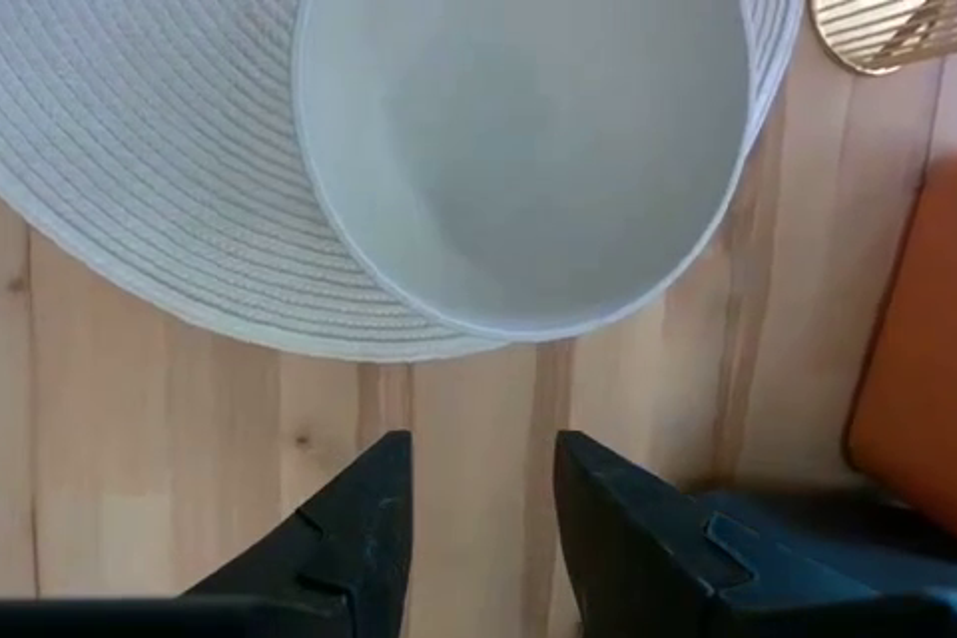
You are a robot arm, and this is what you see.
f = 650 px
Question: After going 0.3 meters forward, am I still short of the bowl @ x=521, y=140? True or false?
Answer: False.

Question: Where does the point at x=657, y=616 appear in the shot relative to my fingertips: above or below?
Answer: Below.

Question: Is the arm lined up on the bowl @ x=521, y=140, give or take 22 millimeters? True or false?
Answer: False.

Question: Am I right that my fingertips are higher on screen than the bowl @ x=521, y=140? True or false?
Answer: False.

